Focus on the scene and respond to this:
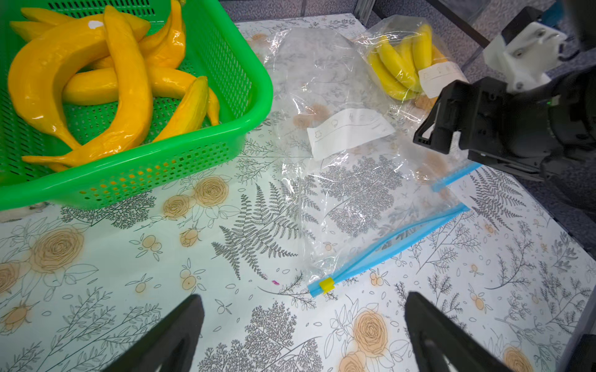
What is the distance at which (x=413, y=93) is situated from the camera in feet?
1.30

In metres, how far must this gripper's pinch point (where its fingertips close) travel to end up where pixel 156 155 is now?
0.15

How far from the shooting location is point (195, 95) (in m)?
0.25

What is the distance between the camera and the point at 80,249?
20.7 centimetres

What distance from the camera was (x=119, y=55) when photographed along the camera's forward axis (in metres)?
0.23

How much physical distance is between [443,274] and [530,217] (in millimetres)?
224

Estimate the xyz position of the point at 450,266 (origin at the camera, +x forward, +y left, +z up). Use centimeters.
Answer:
(28.4, -20.2, -10.5)

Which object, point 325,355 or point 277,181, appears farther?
point 277,181

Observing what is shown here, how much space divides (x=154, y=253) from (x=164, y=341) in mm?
184

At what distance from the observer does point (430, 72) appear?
370mm

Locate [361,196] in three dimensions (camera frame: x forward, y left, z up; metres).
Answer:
(0.305, -0.088, -0.017)

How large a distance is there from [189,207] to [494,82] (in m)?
0.33

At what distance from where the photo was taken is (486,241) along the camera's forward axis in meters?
0.32

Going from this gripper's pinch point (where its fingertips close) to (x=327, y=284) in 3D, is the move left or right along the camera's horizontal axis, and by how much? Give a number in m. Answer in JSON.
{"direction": "right", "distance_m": 0.027}

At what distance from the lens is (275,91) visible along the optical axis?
366 millimetres

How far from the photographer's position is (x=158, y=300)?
0.662 feet

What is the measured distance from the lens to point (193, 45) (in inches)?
13.68

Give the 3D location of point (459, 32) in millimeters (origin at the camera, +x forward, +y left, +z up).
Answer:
(451, -342, 307)

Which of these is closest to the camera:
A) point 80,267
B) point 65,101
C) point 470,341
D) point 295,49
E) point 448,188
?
point 470,341

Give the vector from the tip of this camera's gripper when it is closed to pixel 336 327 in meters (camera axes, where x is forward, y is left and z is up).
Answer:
(0.127, -0.037, -0.092)

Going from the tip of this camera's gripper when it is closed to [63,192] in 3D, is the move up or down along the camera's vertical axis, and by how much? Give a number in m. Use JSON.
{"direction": "up", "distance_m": 0.045}

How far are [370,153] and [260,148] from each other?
0.18 metres

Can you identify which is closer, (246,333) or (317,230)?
(246,333)

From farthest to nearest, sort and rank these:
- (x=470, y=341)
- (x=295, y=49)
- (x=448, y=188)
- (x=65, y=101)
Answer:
(x=295, y=49) > (x=448, y=188) > (x=65, y=101) > (x=470, y=341)

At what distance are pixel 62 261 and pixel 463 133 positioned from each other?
0.40 m

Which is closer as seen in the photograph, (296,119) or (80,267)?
(80,267)

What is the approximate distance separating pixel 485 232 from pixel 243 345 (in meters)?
0.37
